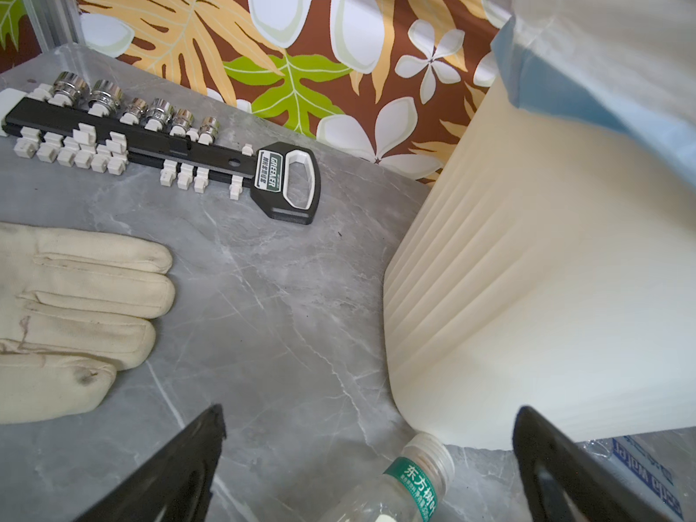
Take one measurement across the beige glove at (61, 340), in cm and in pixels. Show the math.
Actual span ≈ 13.7 cm
Endpoints: (61, 229), (61, 415)
Span in the image = 415 − 229 = 186 px
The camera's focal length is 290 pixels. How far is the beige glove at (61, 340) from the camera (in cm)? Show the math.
Distance from the camera = focal length × actual span / span in the image = 290 × 13.7 / 186 = 21.4 cm
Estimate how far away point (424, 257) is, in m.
0.25
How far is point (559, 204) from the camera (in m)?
0.13
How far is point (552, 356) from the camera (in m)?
0.14
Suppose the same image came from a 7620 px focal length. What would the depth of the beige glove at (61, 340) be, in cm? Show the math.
Distance from the camera = focal length × actual span / span in the image = 7620 × 13.7 / 186 = 561.3 cm
